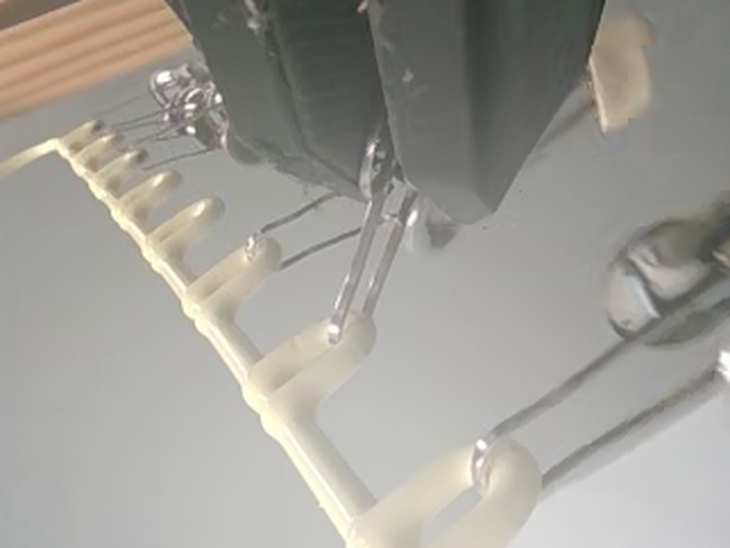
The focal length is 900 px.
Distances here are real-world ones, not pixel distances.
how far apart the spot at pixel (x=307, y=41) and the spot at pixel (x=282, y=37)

Roughly 0.3 cm

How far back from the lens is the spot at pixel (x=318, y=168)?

Roughly 8.8 cm

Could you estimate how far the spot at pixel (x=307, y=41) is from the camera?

Roughly 7.2 cm

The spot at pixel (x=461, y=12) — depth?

Roughly 6.3 cm

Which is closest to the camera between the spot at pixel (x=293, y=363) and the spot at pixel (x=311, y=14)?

The spot at pixel (x=311, y=14)

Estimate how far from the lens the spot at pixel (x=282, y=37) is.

Roughly 7.0 cm

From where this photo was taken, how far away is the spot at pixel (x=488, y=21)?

Roughly 6.5 cm

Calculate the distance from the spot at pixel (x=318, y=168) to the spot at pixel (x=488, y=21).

Roughly 2.8 cm

